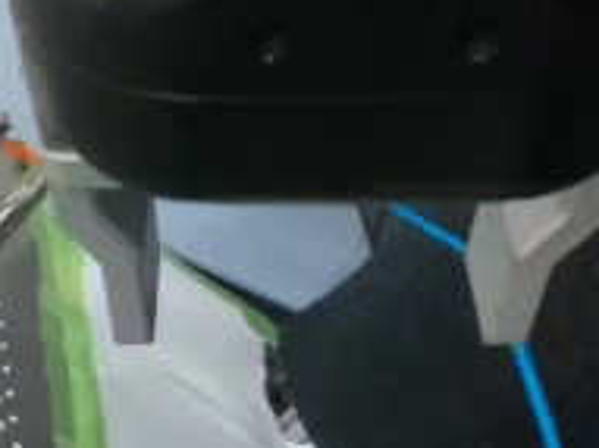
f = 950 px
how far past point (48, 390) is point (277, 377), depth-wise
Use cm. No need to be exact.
40
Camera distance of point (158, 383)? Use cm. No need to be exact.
68
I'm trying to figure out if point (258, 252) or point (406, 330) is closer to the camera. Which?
point (406, 330)
